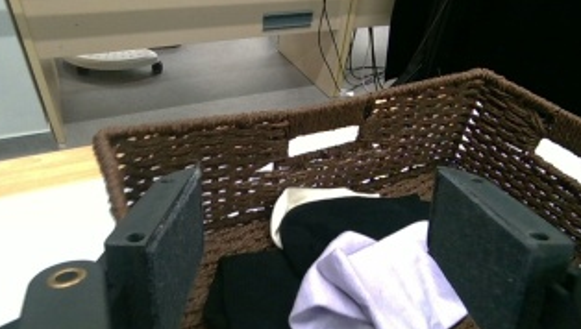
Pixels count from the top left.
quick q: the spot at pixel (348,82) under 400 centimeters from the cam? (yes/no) Yes.
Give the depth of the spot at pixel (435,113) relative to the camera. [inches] Roughly 16.6 inches.
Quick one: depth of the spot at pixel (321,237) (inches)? 13.7 inches from the camera.
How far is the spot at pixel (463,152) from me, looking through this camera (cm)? Depth: 46.7 centimeters.
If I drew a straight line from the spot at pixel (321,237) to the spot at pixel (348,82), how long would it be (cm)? My estimate is 168.5 centimeters.
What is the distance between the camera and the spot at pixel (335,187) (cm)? Depth: 40.8 centimeters.
